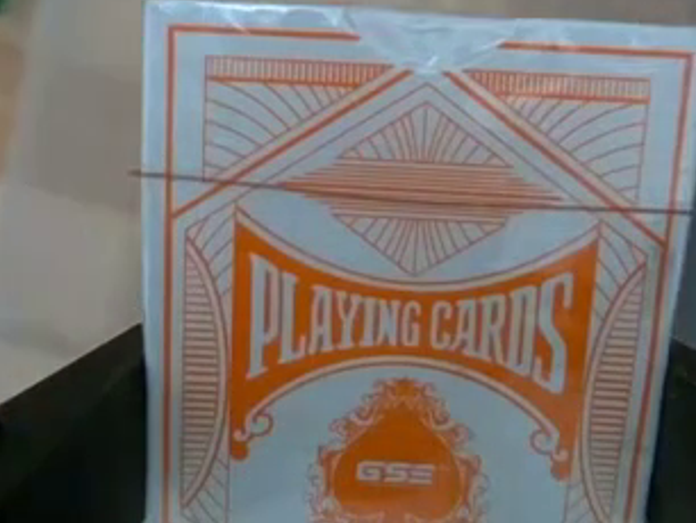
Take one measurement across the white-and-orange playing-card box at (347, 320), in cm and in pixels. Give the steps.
Physical size ≈ 6.3 cm
Endpoints: (145, 317), (668, 327)
Size in pixels = √((668 - 145)² + (327 - 317)²) = 523 px
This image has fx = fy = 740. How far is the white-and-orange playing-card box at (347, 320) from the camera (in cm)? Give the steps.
Distance = focal length · physical size / size in pixels = 740 · 6.3 / 523 = 8.9 cm
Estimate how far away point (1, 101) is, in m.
0.19
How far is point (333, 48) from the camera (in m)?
0.08
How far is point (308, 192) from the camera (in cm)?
8.6
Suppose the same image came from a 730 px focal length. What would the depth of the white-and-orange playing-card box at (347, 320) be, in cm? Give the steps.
Distance = focal length · physical size / size in pixels = 730 · 6.3 / 523 = 8.8 cm
